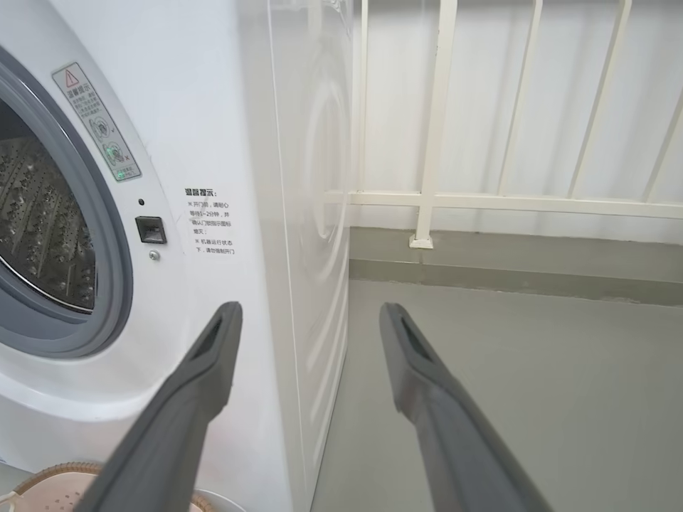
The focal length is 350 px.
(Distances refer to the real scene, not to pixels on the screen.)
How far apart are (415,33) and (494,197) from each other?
0.566 m

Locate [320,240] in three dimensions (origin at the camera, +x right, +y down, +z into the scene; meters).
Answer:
(-0.029, -0.019, 0.445)

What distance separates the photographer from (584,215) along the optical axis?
1300mm

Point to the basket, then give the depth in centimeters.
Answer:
(47, 472), 39.7 centimeters

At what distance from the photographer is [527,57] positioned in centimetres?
103.9

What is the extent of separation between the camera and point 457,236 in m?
1.359

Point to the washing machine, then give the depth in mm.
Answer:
(215, 106), 208 mm

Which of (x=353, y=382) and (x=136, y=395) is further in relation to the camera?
(x=353, y=382)

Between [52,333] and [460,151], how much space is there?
4.076 feet

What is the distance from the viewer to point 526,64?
3.437 ft

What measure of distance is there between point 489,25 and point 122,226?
122.9 centimetres

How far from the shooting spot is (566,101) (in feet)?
3.803

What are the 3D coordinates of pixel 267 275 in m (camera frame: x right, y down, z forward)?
(-0.057, 0.015, 0.260)

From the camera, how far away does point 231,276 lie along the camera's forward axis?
25.7cm

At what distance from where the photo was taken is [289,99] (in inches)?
11.01

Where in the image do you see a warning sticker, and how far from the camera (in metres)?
(95, 121), 0.242 metres

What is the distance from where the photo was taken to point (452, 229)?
140.0 cm

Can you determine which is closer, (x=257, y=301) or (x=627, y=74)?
(x=257, y=301)

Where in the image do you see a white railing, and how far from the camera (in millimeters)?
(436, 128), 1108 millimeters

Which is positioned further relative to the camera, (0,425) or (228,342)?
(0,425)

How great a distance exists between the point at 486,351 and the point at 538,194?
65.9 cm

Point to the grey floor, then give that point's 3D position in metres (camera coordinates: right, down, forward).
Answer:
(556,383), at (0.469, 0.282, 0.796)
